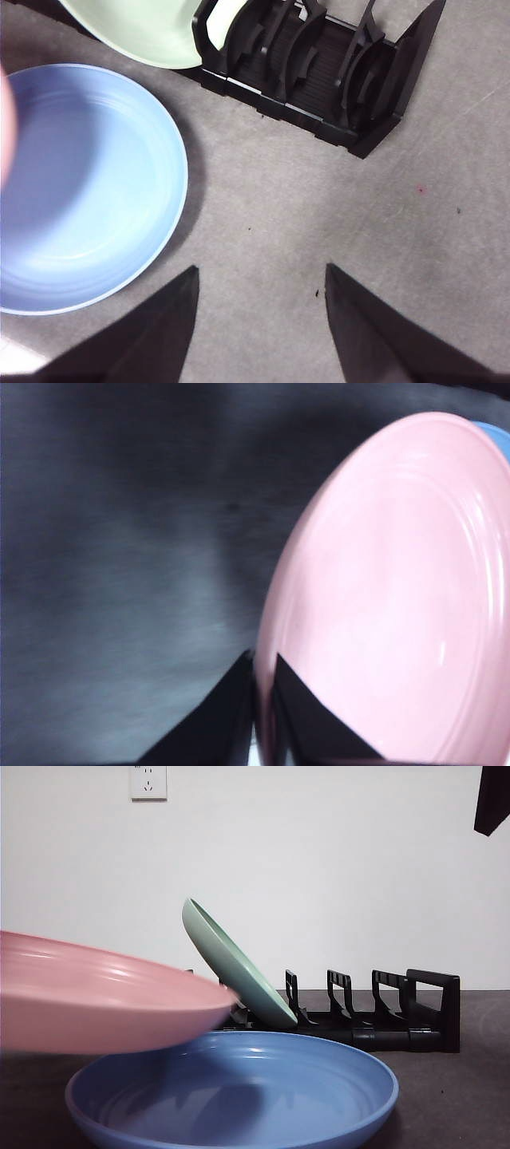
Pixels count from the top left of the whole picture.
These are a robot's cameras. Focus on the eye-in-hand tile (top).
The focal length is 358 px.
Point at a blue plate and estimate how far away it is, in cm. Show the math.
Location: (80, 184)
Edge pixels: (93, 66), (93, 303)
Apparent span = 303 − 66 = 237 px
Actual span ≈ 18.9 cm
Depth = focal length × actual span ÷ apparent span = 358 × 18.9 ÷ 237 = 28.5 cm
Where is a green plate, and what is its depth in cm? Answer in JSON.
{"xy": [136, 27], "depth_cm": 29.0}
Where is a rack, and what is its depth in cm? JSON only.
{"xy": [319, 79], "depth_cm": 33.6}
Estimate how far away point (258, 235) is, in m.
0.303
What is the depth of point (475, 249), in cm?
31.3
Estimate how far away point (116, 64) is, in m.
0.336
